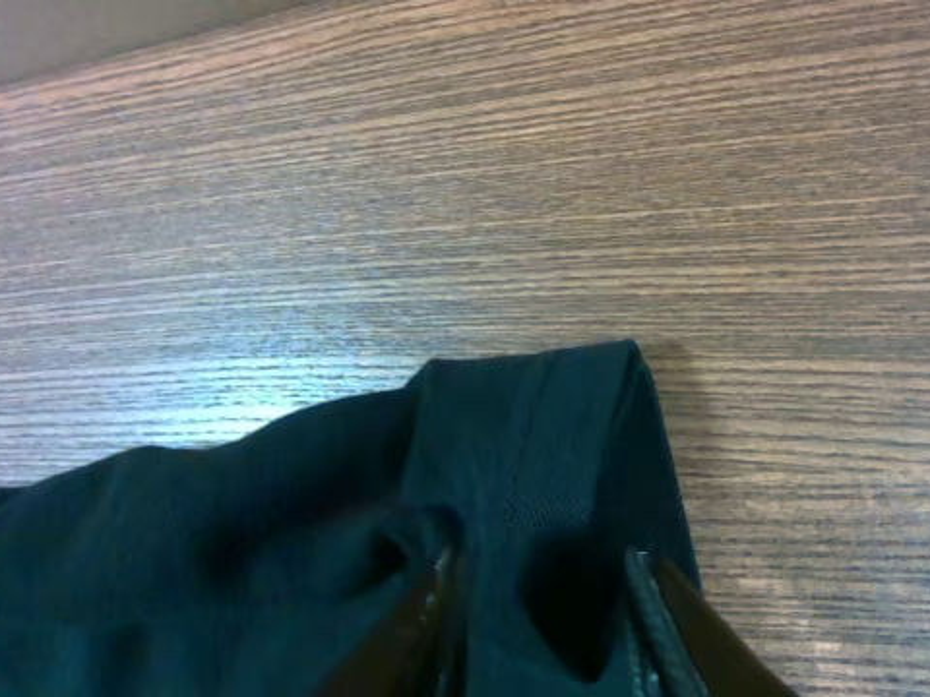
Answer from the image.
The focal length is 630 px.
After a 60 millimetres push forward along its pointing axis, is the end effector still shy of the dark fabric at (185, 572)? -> no
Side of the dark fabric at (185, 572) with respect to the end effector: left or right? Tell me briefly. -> The dark fabric at (185, 572)? left.
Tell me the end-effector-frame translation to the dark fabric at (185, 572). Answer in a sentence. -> The gripper should go 92 millimetres to the left, 43 millimetres down and 43 millimetres forward.
